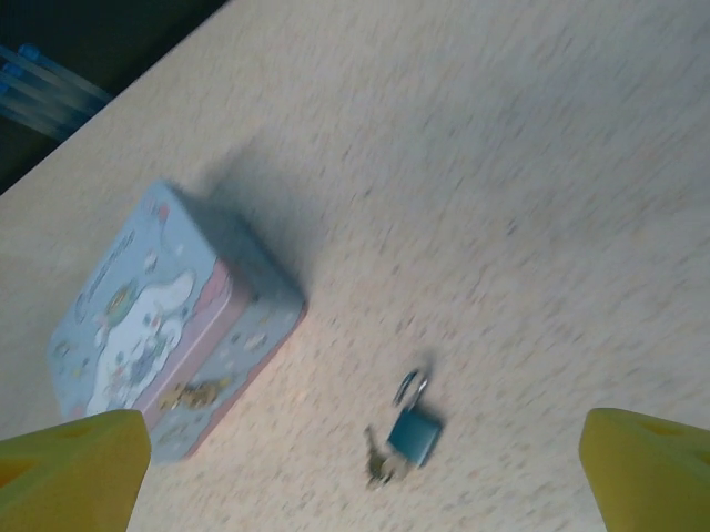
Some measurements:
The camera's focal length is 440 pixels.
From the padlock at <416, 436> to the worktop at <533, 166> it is 163 mm.
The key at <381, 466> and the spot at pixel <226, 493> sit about 129 mm from each other.
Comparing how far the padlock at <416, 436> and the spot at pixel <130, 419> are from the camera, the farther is the padlock at <416, 436>.
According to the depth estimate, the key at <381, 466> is 252 mm from the camera.
